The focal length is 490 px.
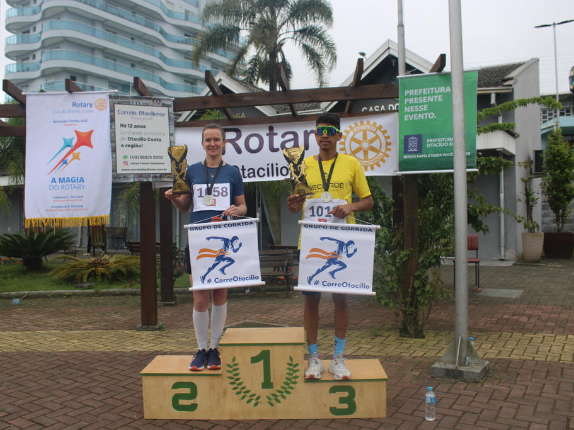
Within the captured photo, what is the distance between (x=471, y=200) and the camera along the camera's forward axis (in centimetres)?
1575

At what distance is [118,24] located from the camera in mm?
56569

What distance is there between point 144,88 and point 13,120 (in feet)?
39.9

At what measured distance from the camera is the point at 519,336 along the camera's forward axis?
6.05 metres

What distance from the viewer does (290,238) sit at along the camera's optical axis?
1579 centimetres

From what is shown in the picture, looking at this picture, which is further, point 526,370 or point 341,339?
point 526,370

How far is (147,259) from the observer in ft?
21.6

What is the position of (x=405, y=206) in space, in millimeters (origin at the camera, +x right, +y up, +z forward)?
(1410, 98, 5841)

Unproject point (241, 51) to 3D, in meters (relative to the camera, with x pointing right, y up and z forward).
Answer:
(-1.93, 6.88, 20.36)

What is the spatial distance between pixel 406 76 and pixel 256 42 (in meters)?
15.2

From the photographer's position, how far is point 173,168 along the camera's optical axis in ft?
13.4

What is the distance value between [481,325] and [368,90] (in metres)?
3.49

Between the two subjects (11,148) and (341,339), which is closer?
(341,339)

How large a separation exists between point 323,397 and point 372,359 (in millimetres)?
601

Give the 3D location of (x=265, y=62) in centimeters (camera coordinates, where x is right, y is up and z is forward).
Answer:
(-90, 639, 2028)

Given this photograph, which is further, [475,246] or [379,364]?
[475,246]

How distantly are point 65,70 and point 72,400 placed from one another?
181ft

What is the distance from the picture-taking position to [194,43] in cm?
2117

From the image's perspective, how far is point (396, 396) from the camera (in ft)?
13.4

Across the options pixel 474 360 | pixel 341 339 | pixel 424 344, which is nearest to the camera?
pixel 341 339

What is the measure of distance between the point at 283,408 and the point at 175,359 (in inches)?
39.3

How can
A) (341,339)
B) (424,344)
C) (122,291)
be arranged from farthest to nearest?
(122,291) > (424,344) > (341,339)

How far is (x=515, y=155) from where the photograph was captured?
47.8ft
